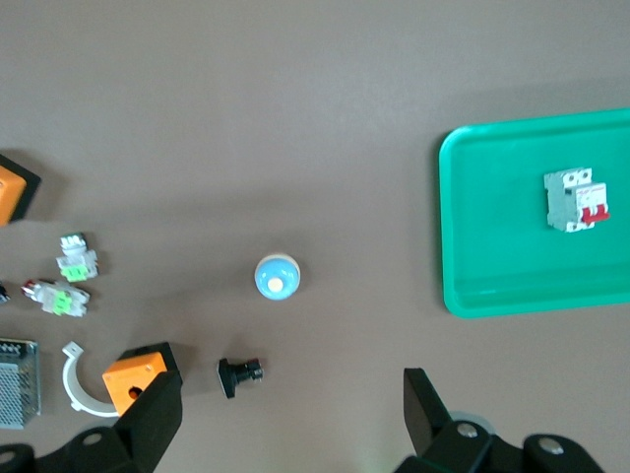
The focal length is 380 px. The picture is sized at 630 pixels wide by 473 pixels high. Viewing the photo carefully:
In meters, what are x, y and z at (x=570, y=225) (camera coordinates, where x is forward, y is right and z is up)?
(0.486, 0.326, 0.017)

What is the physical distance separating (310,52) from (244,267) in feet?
0.988

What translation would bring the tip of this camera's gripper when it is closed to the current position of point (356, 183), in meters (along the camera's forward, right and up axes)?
(0.357, 0.065, 0.134)

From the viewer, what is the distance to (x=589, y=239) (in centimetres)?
54.0

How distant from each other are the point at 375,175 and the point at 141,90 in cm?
32.7

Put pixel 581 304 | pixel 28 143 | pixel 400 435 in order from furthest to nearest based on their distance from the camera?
pixel 400 435 → pixel 581 304 → pixel 28 143

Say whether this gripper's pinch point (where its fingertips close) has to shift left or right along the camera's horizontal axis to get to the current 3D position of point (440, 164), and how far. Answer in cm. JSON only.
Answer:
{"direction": "right", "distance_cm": 17.1}

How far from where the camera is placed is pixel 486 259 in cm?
54.6

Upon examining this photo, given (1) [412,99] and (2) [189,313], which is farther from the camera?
(2) [189,313]

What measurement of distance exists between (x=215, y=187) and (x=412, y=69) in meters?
0.303

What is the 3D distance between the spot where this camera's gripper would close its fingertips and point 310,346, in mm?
429

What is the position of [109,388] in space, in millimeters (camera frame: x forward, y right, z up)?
(520, -286, -207)

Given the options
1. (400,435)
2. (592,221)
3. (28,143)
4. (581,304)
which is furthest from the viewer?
(400,435)

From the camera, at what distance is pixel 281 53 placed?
1.579 ft

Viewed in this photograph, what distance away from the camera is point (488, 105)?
49.7cm

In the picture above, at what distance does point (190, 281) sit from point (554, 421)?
24.35 inches

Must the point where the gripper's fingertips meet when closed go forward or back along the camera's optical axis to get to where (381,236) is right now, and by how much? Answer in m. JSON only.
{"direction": "forward", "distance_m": 0.375}

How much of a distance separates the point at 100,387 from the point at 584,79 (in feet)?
2.706

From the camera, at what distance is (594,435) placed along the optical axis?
2.025ft

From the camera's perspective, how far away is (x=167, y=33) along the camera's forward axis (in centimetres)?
47.5

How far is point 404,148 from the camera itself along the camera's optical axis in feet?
1.674

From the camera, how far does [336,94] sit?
19.42 inches

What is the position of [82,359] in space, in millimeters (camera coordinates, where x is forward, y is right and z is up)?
(583, -363, -187)

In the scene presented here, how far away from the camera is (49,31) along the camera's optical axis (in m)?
0.474

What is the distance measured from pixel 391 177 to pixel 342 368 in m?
0.298

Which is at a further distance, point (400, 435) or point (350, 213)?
point (400, 435)
